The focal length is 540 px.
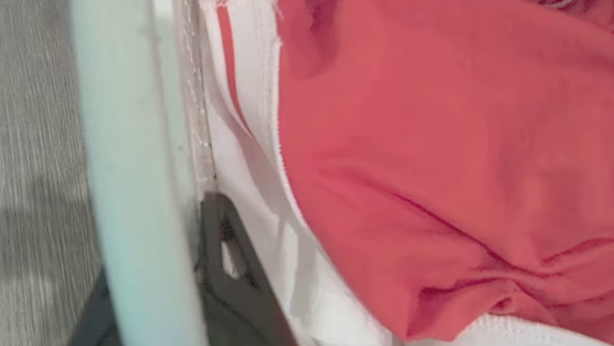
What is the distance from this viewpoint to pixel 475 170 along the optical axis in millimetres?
174

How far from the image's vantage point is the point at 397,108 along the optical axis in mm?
166

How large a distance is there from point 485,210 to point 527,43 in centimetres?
5.0

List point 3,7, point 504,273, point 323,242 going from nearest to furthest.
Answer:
point 323,242 < point 504,273 < point 3,7

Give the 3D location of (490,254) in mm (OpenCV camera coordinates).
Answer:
(56, 25, 185)

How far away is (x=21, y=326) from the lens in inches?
13.32

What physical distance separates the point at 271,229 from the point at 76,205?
22.4 cm

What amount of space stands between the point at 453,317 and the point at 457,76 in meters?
0.075

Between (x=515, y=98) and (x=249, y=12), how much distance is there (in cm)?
8.2

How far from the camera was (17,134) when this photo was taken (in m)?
0.332

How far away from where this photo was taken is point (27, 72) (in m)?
0.332

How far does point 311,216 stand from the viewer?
0.161 metres

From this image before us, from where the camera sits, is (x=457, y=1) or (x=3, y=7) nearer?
(x=457, y=1)

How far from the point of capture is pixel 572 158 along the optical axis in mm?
176

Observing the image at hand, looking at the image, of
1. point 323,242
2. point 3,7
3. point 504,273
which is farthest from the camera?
point 3,7

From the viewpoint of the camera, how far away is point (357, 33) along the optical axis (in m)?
0.161

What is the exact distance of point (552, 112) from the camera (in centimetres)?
17.4

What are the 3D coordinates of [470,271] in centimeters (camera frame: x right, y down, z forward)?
(5.0, 3.0, 18.4)

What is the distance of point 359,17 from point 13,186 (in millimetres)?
274

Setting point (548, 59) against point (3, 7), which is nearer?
point (548, 59)

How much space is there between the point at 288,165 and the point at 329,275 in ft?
0.132

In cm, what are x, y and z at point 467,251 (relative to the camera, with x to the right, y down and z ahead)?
(4.8, 2.4, 18.1)
